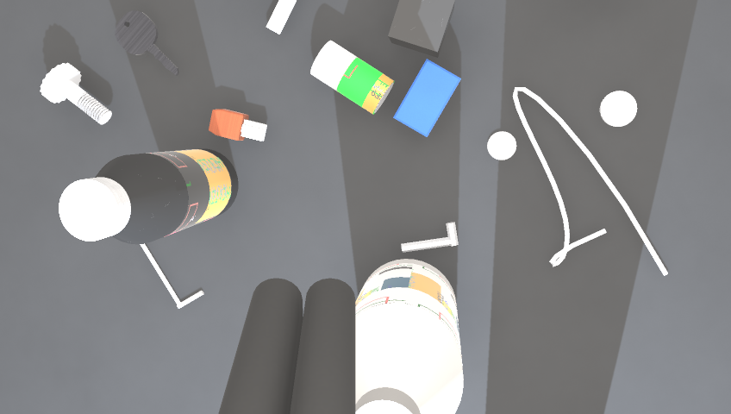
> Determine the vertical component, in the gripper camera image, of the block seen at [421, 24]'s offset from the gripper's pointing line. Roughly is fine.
1 inch up in the wrist view.
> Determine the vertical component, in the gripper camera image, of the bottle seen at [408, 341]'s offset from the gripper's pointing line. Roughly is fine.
4 inches down in the wrist view.
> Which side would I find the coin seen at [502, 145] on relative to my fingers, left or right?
The coin seen at [502, 145]? right.
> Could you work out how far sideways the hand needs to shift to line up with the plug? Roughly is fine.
Best guess: 3 inches to the left.
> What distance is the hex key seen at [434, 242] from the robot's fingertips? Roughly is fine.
About 12 inches straight-line.
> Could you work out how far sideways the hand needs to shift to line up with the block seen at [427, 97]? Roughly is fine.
It comes to 2 inches to the right.
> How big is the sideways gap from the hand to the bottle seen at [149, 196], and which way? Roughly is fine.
About 4 inches to the left.
